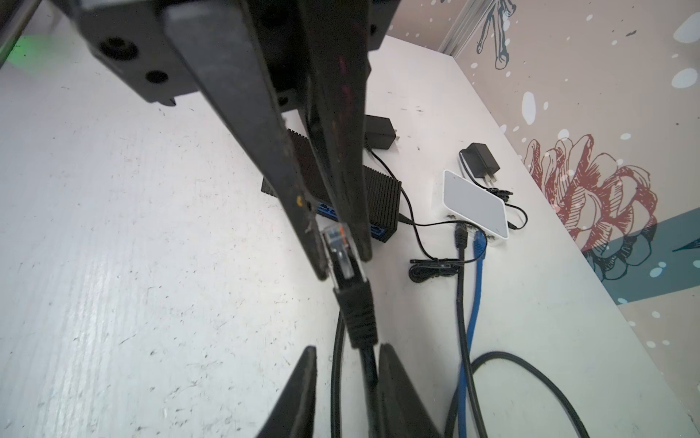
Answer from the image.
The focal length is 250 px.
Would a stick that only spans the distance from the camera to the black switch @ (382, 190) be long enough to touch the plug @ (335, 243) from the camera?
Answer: yes
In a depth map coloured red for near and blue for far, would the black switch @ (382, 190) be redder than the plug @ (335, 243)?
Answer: no
